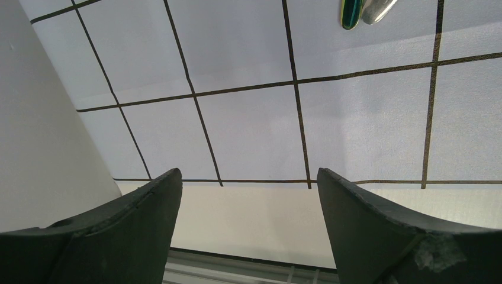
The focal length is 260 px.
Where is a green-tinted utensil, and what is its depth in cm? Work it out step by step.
Position in the image: (351, 19)
Opposite edges: (340, 13), (360, 15)
Span in pixels = √((360 - 340)² + (15 - 13)²) = 20 px
Real span ≈ 1.1 cm
Depth = focal length · real span / span in pixels = 260 · 1.1 / 20 = 14.3 cm
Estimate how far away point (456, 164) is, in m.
0.169
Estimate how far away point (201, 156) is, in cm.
23.4
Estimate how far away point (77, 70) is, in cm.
23.1
